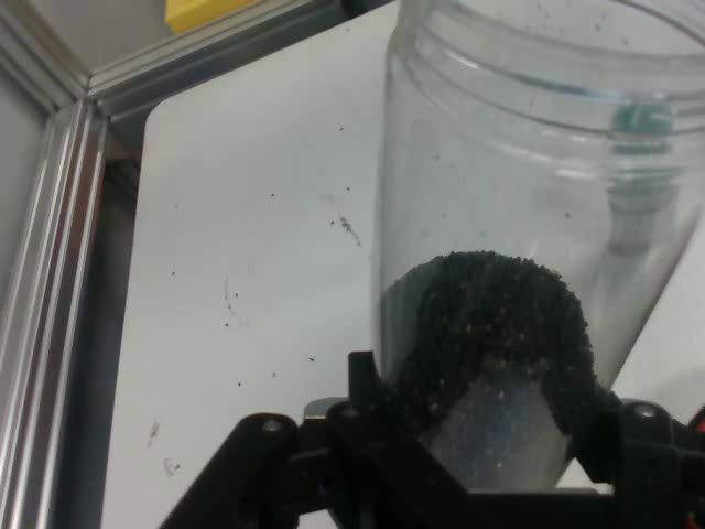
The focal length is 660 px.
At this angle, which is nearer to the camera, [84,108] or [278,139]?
[278,139]

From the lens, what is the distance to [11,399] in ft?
2.074

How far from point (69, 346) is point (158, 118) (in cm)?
26.6

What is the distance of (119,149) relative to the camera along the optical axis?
0.953 meters

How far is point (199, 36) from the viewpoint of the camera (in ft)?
2.941

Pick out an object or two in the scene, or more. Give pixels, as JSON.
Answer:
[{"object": "jar", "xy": [529, 220]}]

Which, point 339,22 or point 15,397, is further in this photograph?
point 339,22

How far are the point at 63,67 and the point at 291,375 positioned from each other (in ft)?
2.060

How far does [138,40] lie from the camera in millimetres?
1094

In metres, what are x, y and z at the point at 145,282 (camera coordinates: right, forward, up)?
(-0.187, 0.607, -0.017)

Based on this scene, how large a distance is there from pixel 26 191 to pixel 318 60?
0.406m

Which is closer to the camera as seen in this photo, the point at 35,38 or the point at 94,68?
the point at 35,38

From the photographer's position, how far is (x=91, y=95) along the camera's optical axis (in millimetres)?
918

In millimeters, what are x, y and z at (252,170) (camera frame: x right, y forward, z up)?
(-95, 637, 90)

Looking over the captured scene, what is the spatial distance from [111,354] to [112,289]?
101mm

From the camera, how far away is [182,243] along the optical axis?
24.34 inches

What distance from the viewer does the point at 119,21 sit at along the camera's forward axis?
107.3 centimetres

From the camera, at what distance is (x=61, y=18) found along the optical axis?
3.195 feet
